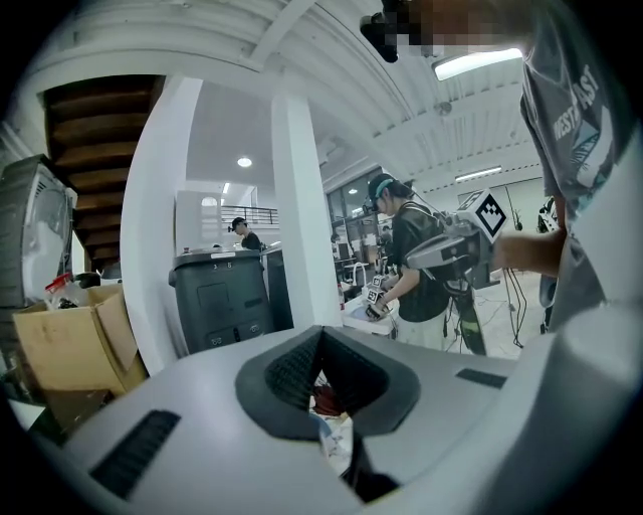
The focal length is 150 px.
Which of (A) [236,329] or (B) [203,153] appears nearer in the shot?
(A) [236,329]

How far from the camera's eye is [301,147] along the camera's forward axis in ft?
2.77

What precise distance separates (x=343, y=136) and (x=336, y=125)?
0.707ft

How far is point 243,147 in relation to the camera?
249.2 centimetres

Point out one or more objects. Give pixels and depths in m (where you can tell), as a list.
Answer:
- cardboard box (70, 343)
- dark grey bin (222, 292): 0.740 m

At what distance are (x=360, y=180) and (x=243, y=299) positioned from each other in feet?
15.31

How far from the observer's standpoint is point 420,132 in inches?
64.02

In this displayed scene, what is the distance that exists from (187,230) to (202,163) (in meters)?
2.38

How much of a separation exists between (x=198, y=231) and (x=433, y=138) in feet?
12.32

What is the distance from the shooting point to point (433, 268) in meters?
0.22

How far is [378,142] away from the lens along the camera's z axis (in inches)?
75.53

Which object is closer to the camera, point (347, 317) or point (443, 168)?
point (347, 317)

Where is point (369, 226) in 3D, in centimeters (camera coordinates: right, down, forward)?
(150.9, -83.7, 453.9)

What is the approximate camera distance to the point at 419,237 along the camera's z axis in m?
0.60

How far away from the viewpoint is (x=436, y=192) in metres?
3.49

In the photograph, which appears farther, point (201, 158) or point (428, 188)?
point (428, 188)

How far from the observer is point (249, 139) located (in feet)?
7.60

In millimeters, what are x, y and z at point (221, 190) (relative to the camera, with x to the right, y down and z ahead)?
(-2803, -1786, 3653)
